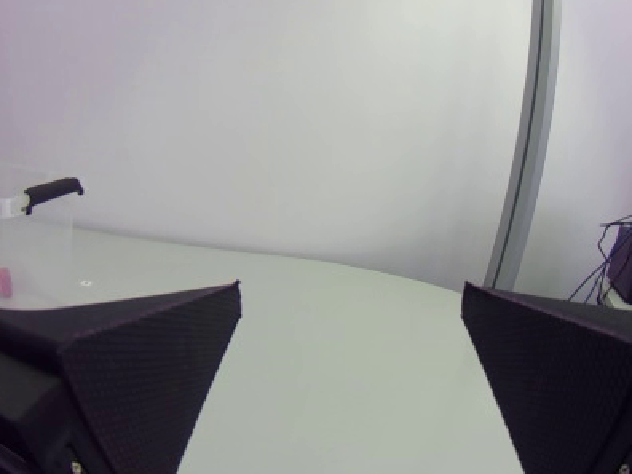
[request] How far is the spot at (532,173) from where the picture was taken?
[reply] About 0.622 m.
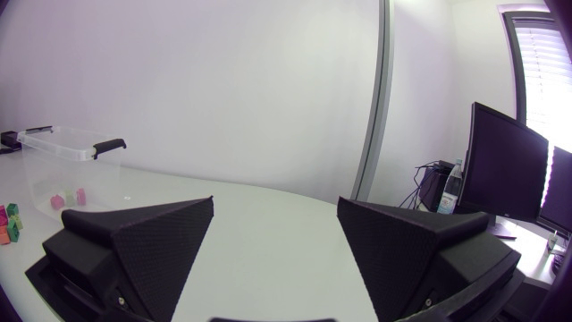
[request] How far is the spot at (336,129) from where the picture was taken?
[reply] About 0.907 m.
